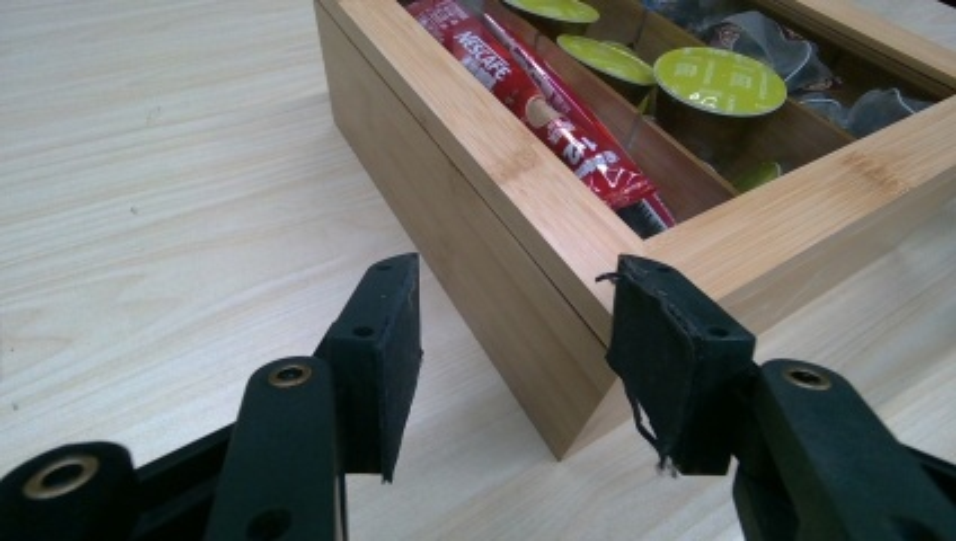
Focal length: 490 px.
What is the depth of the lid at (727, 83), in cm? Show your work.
Real size ≈ 5.3 cm
Opposite edges: (654, 65), (785, 98)
Size in the image = √((785 - 654)² + (98 - 65)²) = 135 px
Depth = focal length × real size / size in the image = 490 × 5.3 / 135 = 19.2 cm
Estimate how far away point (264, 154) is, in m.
0.272
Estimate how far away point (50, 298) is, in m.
0.206
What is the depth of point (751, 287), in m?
0.133
